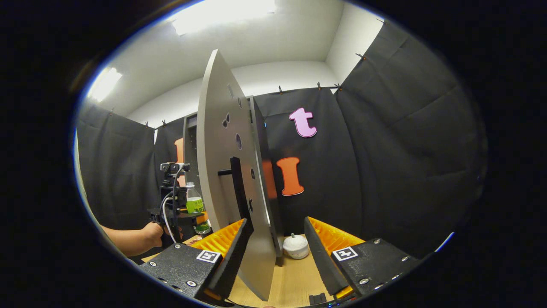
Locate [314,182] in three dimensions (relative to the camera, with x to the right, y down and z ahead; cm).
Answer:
(28.6, 20.8, 93.1)

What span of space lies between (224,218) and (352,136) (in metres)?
1.156

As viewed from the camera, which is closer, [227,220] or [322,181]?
[227,220]

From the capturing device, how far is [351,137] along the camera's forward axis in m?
1.023

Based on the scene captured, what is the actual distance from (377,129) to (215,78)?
1.006 meters

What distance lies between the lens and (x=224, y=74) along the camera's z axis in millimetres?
280

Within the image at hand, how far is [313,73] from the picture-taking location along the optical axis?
1.651 metres

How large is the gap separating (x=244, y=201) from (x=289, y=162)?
0.780 m

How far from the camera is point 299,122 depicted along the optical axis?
40.56 inches

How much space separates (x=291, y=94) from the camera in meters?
1.116

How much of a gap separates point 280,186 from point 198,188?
0.545 meters

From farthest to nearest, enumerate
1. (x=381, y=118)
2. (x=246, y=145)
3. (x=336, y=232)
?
(x=381, y=118) > (x=246, y=145) > (x=336, y=232)

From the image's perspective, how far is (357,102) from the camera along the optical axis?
90.8 centimetres

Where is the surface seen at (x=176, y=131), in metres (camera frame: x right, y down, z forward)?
(-1.019, -0.302, 1.119)

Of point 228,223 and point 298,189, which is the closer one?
point 228,223

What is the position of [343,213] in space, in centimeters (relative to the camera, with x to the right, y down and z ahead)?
(52.3, 48.8, 86.3)

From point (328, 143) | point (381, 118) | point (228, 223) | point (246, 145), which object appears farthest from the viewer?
point (328, 143)

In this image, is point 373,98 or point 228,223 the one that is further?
point 373,98

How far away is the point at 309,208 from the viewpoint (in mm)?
896

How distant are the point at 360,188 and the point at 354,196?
0.102m

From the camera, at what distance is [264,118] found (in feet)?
3.458

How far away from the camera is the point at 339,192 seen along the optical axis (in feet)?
2.965

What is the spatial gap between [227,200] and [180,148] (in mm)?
1205
